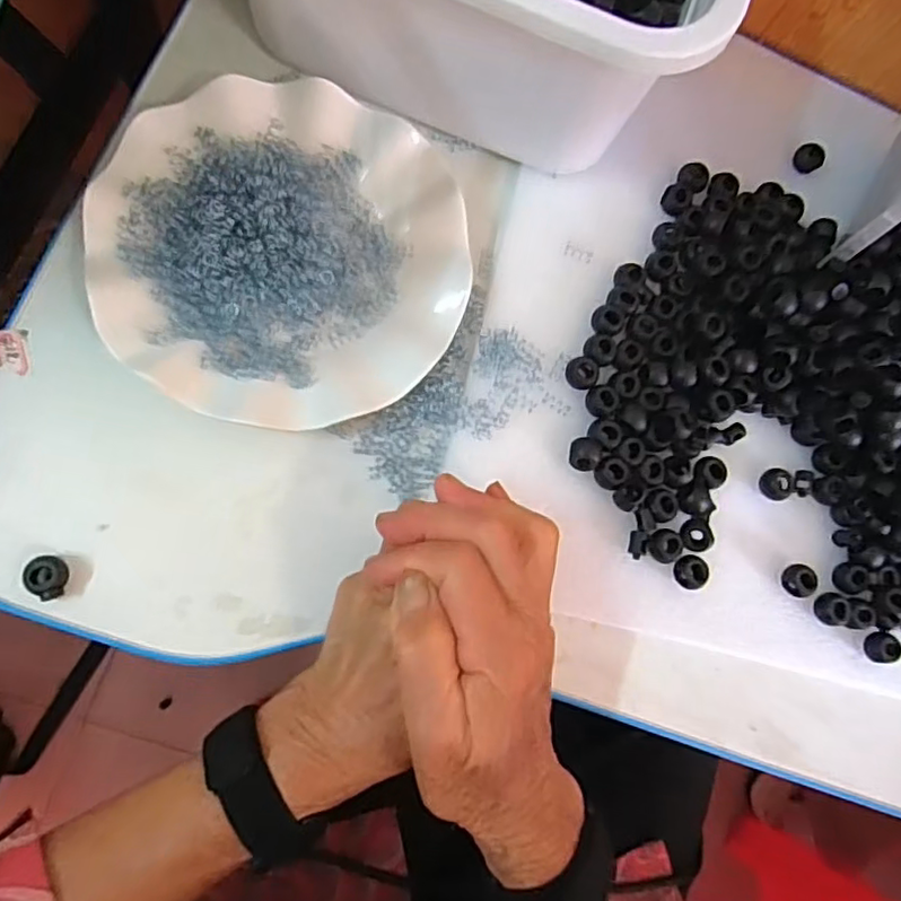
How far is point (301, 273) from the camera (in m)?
0.33
